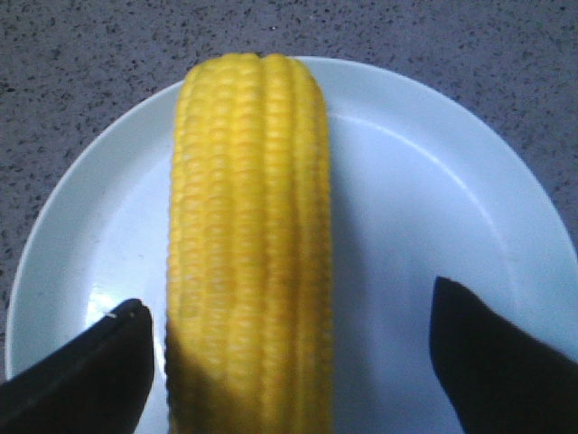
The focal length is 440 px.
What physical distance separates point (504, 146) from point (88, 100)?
0.530 ft

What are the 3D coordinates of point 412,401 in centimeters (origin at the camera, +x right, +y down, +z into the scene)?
(4.3, 6.7, 15.4)

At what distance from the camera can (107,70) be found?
0.19 m

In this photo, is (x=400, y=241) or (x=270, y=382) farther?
(x=400, y=241)

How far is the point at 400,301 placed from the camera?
0.16 m

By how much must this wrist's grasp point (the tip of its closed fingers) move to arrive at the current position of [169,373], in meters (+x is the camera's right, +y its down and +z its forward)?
(-0.034, 0.012, 0.001)

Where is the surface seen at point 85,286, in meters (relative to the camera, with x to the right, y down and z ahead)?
(-0.071, 0.028, 0.158)

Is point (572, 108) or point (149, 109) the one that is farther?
point (572, 108)

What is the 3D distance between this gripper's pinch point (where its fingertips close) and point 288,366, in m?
0.01

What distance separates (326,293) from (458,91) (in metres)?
0.11

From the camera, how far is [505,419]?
0.272ft

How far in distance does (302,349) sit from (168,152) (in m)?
0.09

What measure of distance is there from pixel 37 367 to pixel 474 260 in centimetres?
14.0

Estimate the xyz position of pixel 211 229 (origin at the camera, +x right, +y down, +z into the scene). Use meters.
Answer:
(-0.020, 0.006, 0.117)

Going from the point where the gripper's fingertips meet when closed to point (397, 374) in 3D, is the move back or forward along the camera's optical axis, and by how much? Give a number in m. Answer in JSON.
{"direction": "forward", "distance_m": 0.041}

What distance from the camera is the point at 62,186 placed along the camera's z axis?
0.504 feet

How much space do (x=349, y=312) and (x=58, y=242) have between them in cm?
10.5

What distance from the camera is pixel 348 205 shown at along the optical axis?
17.2cm

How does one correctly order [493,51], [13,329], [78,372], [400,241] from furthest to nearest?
[493,51] > [400,241] > [13,329] > [78,372]

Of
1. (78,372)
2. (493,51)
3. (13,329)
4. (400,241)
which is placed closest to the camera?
(78,372)

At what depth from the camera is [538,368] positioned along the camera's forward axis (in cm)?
7.7

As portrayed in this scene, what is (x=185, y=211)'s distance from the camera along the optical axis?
0.12 meters

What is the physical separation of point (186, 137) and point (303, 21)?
9.6 centimetres

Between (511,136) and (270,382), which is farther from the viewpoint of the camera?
(511,136)

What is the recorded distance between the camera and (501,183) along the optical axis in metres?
0.16

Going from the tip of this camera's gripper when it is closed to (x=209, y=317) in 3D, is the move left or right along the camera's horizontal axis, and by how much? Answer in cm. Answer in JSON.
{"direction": "left", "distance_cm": 2.2}

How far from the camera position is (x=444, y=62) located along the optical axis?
0.620 ft
